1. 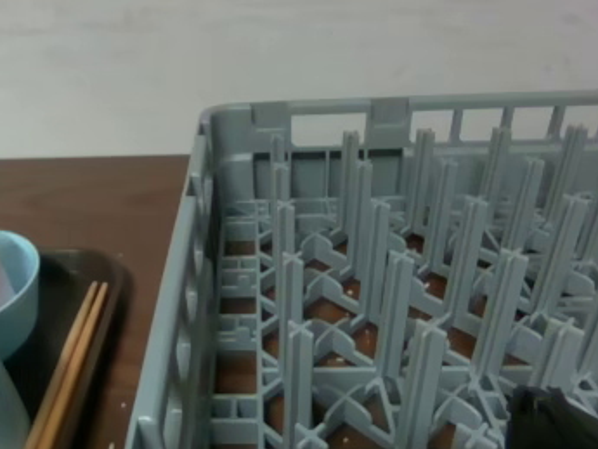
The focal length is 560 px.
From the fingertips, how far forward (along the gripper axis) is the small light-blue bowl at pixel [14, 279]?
10.1 inches.
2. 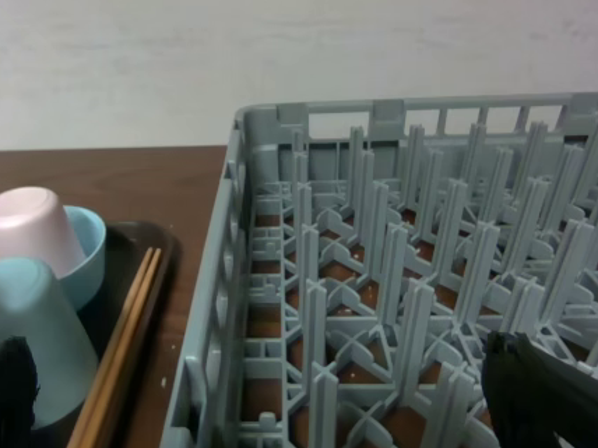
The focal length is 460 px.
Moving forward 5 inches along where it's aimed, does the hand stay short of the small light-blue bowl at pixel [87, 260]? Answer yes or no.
Yes.
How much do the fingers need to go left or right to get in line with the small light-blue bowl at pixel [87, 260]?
Left 4.9 inches.
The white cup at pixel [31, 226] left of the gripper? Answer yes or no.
Yes.
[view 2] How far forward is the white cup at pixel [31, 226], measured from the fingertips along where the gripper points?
8.1 inches.
